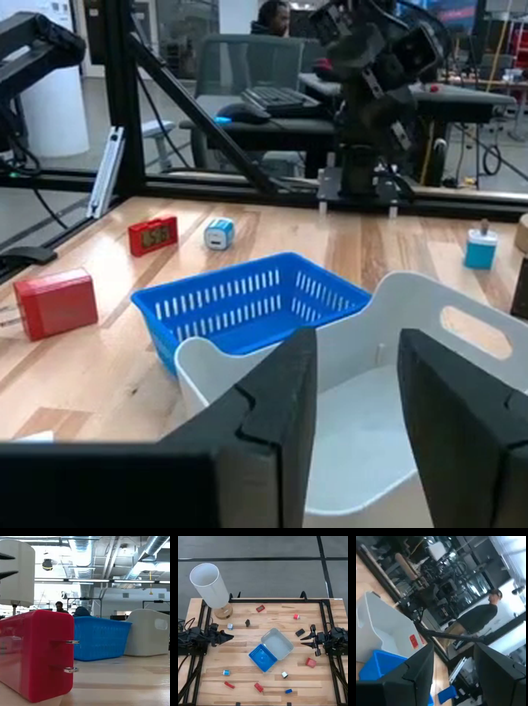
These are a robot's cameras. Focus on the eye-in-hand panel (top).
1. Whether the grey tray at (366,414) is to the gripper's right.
Yep
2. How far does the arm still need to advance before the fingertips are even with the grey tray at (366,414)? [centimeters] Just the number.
17.8
